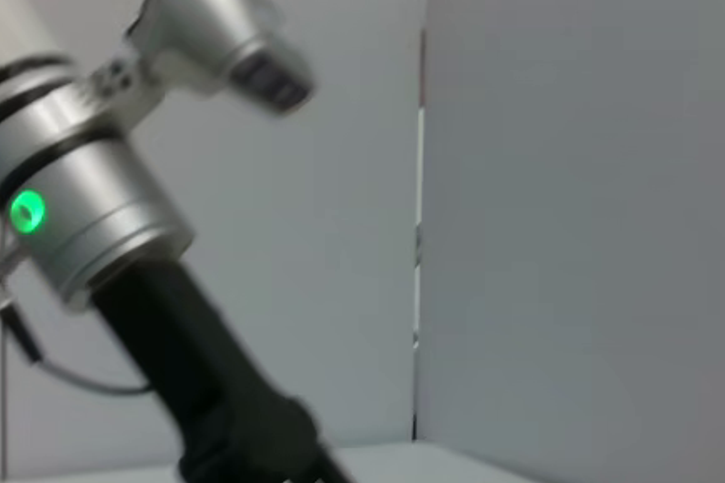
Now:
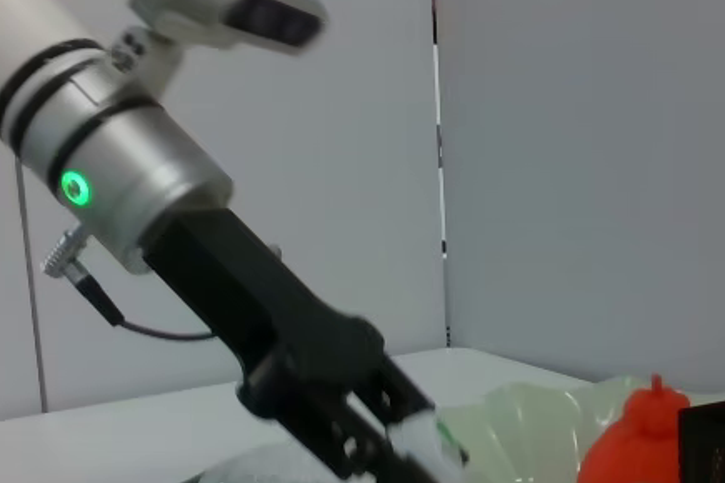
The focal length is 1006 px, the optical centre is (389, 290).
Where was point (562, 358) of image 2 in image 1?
[525, 462]
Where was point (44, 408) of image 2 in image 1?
[3, 476]
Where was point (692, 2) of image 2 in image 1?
[670, 130]
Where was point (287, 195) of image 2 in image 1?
[266, 280]
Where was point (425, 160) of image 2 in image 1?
[404, 255]
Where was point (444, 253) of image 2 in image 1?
[415, 343]
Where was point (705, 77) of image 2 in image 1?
[679, 201]
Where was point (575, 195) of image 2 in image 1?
[548, 302]
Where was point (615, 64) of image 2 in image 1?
[594, 180]
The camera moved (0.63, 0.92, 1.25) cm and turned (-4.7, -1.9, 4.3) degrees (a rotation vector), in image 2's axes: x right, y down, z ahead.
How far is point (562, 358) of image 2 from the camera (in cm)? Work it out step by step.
Match in image 1: (525, 462)
Lens distortion: small
Corrected for the turn = (525, 462) rotated by (4.7, 1.9, -4.3) degrees = (567, 367)
Parallax in y = 367 - 358 = 9 px, too small to triangulate
Depth ~ 92.4 cm
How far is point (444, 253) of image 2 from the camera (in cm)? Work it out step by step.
Match in image 1: (415, 343)
Lens distortion: small
Corrected for the turn = (415, 343) rotated by (4.7, 1.9, -4.3) degrees = (449, 257)
Parallax in x = 449 - 444 = 5 px, too small to triangulate
Depth ~ 104.9 cm
